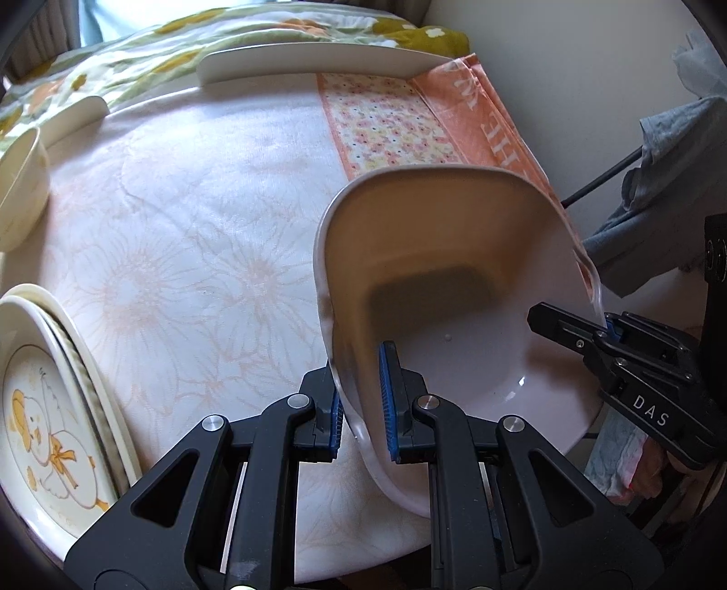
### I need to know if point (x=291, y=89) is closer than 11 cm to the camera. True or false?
False

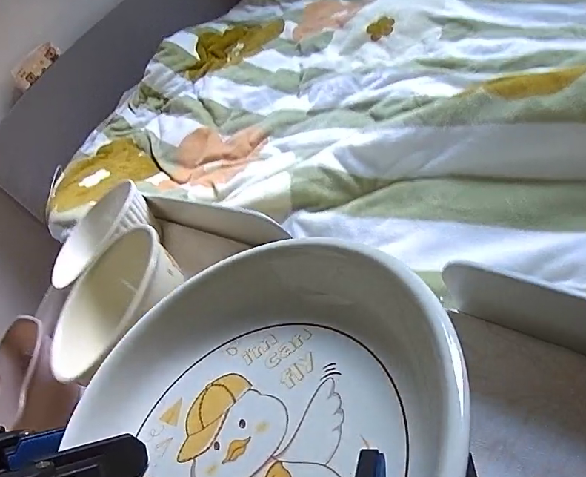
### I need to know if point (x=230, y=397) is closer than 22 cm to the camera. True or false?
True

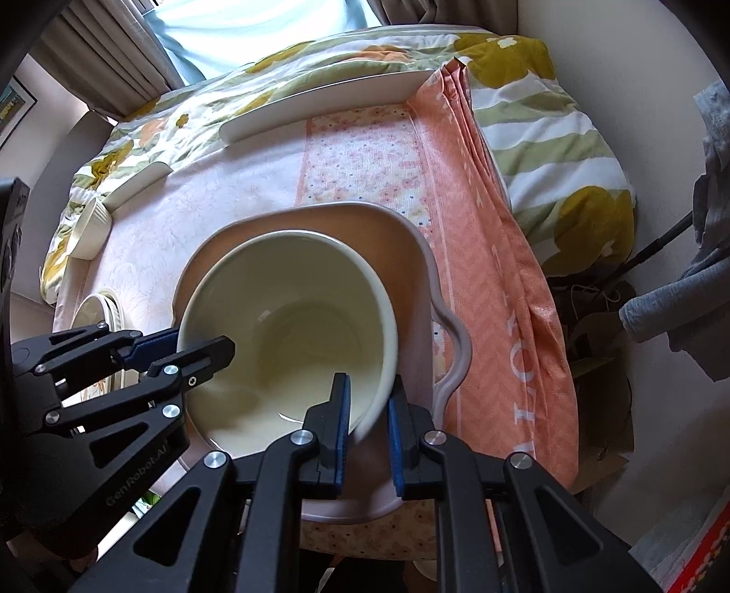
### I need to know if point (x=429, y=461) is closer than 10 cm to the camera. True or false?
True

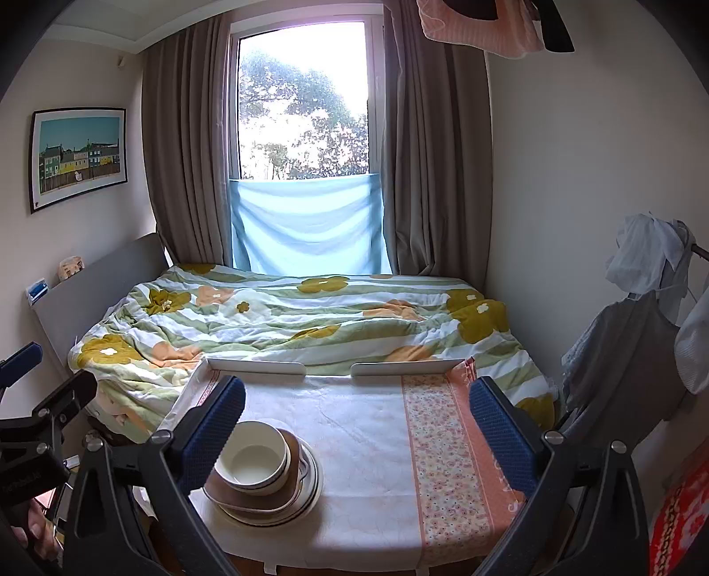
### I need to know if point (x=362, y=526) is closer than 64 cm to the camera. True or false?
True

